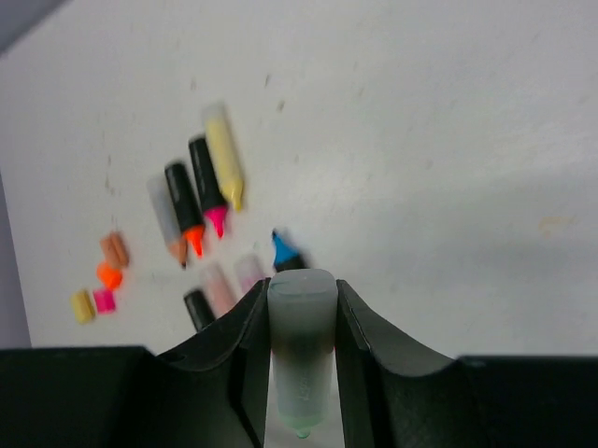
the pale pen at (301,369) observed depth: 5.4 in.
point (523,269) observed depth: 9.0 in.
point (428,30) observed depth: 9.6 in.
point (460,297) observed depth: 9.9 in.
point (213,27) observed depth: 13.2 in.
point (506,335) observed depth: 9.4 in.
